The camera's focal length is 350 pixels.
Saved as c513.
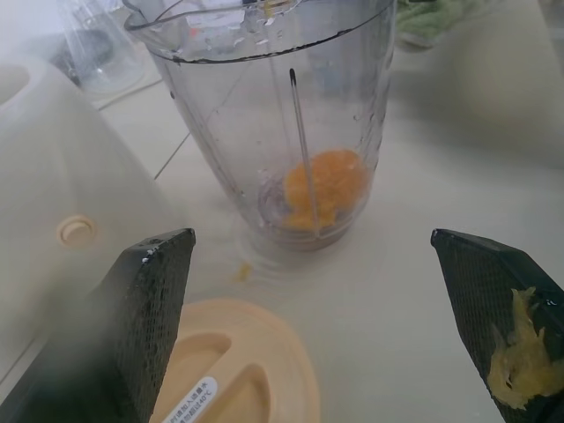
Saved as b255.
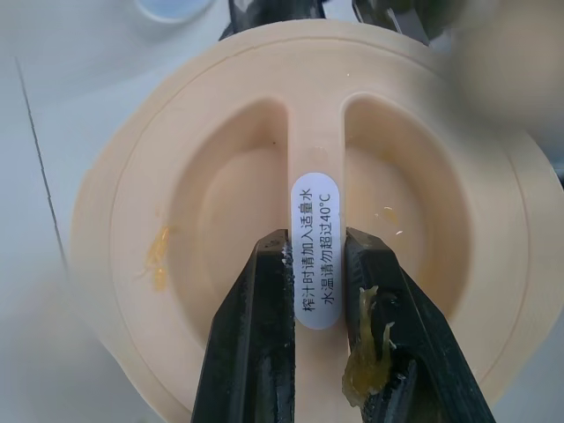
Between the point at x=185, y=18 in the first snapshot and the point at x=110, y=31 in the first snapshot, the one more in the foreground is the point at x=185, y=18 in the first snapshot.
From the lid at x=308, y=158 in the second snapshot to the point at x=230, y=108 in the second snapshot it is 33mm.
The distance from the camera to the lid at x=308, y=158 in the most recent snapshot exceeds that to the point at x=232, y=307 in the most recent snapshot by 33mm.
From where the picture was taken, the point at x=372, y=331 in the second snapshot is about 68mm away.
